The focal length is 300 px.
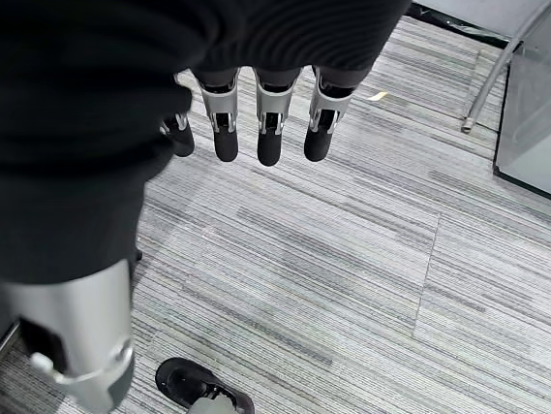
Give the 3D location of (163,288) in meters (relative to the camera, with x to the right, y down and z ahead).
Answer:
(-0.229, 0.166, 0.603)

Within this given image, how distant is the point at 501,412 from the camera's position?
1.845ft

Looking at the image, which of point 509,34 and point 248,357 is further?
point 509,34

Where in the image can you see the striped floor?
(366, 273)

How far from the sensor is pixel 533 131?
0.718m

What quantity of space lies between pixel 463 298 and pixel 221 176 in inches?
23.02

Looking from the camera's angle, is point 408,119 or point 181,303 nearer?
point 181,303

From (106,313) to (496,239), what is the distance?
848mm

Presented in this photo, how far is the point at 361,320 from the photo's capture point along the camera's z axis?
0.609m

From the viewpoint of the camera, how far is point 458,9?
1009 millimetres

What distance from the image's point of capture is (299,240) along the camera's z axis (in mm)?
674

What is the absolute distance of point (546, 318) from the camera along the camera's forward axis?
65.1 centimetres

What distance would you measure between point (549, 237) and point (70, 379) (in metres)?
0.950

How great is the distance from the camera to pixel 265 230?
68.0cm

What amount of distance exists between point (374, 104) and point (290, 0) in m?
0.886

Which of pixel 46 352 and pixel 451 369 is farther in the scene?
pixel 451 369

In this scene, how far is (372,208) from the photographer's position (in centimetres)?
72.8

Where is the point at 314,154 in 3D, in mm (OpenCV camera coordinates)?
(24, -32, 193)
